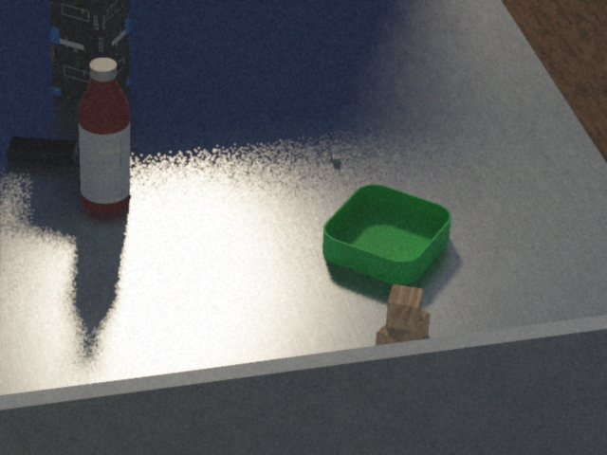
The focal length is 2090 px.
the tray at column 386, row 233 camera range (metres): 2.42
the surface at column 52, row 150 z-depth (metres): 2.50
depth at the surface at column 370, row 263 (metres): 2.35
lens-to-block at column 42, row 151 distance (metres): 2.50
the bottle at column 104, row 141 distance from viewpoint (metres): 2.37
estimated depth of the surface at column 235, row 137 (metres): 2.57
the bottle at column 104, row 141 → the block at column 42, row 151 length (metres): 0.15
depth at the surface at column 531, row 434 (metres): 2.07
